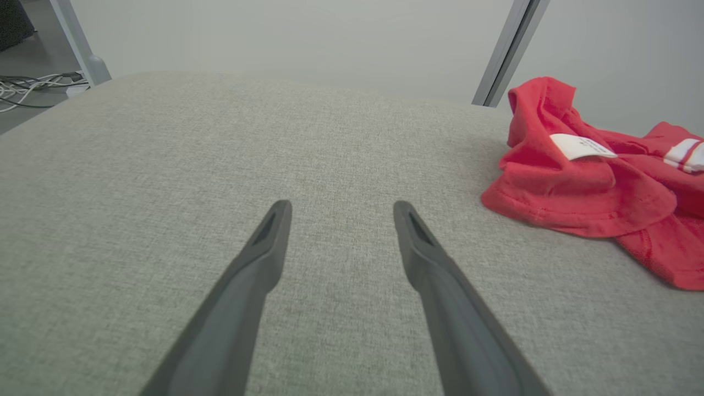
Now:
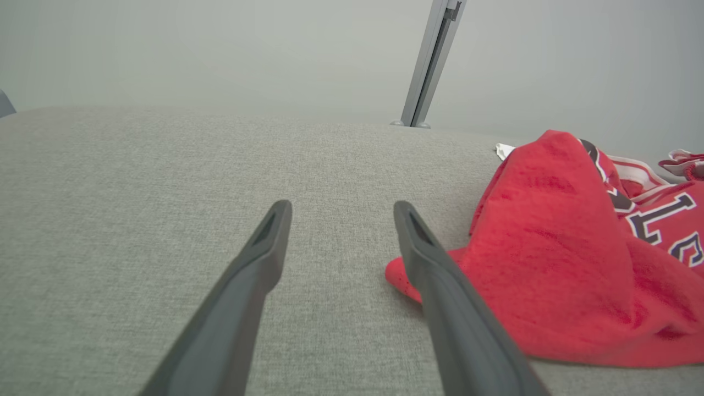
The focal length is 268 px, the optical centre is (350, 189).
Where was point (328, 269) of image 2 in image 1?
[441, 227]
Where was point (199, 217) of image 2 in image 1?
[316, 170]
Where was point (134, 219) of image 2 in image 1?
[259, 166]
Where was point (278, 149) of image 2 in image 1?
[372, 117]
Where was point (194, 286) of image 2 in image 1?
[323, 226]
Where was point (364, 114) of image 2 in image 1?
[433, 95]
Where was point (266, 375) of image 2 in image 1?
[399, 309]
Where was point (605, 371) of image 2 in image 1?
out of view
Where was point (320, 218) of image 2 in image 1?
[426, 181]
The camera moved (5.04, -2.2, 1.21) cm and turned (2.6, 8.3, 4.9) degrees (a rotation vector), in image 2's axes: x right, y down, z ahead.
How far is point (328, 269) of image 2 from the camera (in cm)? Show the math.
Same point in image 1: (441, 227)
Lens distortion: small
Without the rotation = (441, 227) rotated by (-2.6, -8.3, -4.9) degrees = (403, 232)
Shift in x = 403 − 328 = 75 px
Pixels from centre = 403 − 350 = 53 px
Depth = (focal length × move right − pixels from centre × move ahead) / shift = (268 × 5.04 − 53 × 1.21) / 75 = (1350.72 − 64.13) / 75 = 1286.59 / 75 = 17.2 cm
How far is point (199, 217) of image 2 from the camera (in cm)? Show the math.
Same point in image 1: (316, 170)
Lens distortion: small
Without the rotation = (316, 170) rotated by (-2.6, -8.3, -4.9) degrees = (275, 187)
Shift in x = 275 − 199 = 76 px
Pixels from centre = 275 − 350 = -75 px
Depth = (focal length × move right − pixels from centre × move ahead) / shift = (268 × 5.04 − (-75) × 1.21) / 76 = (1350.72 − (-90.75)) / 76 = 1441.47 / 76 = 19.0 cm
